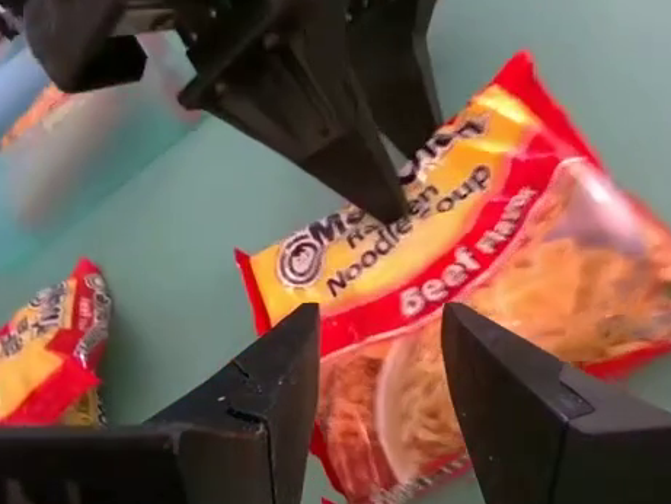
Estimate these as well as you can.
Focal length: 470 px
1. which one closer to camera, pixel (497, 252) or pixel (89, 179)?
pixel (497, 252)
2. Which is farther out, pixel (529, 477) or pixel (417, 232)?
pixel (417, 232)
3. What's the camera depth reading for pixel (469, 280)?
13.7 cm
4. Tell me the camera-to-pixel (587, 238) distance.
12.5 cm
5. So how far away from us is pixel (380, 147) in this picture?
14.5 cm
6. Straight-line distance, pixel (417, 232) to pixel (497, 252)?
2.6 cm
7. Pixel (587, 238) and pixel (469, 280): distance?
3.4 cm
